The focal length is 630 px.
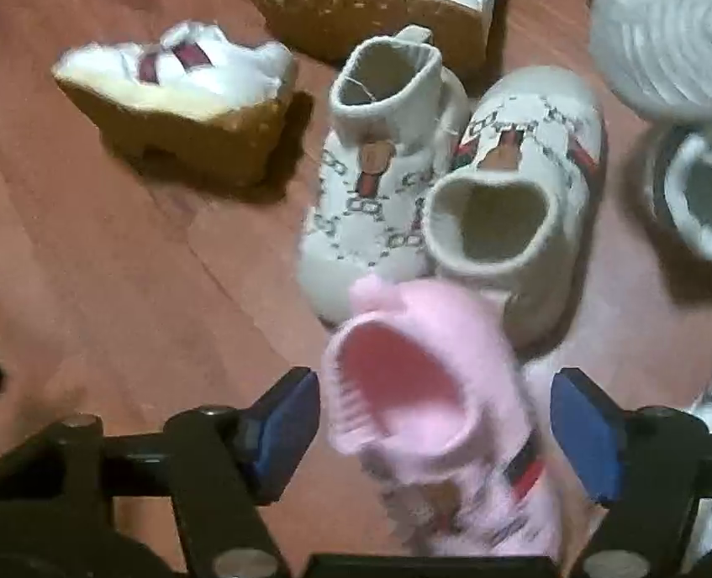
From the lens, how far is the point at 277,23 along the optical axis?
0.350 meters

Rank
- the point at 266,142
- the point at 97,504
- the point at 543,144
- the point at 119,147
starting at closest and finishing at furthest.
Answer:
the point at 97,504 → the point at 543,144 → the point at 266,142 → the point at 119,147

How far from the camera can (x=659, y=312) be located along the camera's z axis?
252mm

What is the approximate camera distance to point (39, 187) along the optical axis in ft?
1.323

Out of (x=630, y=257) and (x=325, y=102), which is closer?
(x=630, y=257)

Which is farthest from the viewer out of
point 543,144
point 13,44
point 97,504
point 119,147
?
point 13,44

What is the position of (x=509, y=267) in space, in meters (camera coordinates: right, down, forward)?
(0.054, -0.007, 0.216)

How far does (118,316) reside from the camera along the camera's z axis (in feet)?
1.126

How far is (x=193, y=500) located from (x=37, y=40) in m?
0.535

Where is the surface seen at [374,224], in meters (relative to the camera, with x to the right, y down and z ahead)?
(0.008, -0.027, 0.265)

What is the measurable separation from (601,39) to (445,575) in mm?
203

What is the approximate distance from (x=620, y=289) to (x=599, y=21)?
11.9 centimetres

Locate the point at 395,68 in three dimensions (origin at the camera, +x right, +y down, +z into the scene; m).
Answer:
(0.016, -0.099, 0.269)

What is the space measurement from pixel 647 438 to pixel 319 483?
21.1cm

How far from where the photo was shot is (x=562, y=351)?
10.29 inches

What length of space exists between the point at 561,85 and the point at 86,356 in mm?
296

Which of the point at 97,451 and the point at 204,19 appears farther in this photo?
the point at 204,19

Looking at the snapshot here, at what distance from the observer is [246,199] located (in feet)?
1.112

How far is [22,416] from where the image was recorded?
347mm

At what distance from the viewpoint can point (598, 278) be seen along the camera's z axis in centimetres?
26.5

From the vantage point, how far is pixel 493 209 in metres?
0.235

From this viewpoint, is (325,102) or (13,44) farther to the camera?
(13,44)

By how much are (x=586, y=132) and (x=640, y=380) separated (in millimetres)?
112
